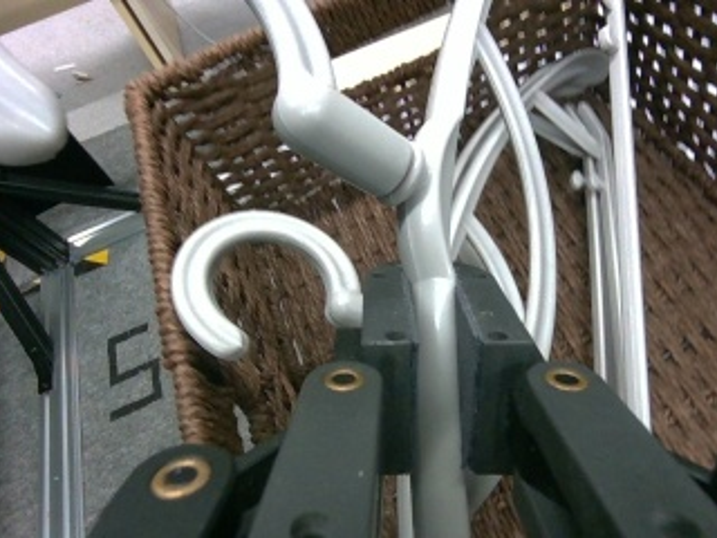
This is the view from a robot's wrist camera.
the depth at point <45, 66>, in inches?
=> Close to 71.0 inches.
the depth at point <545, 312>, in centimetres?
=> About 18.4 centimetres.
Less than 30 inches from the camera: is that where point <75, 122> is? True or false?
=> False
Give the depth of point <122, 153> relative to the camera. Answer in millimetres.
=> 1490 millimetres from the camera.
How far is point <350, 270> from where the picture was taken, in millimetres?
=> Its depth is about 184 millimetres.
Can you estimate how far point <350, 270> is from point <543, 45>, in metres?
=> 0.197 metres
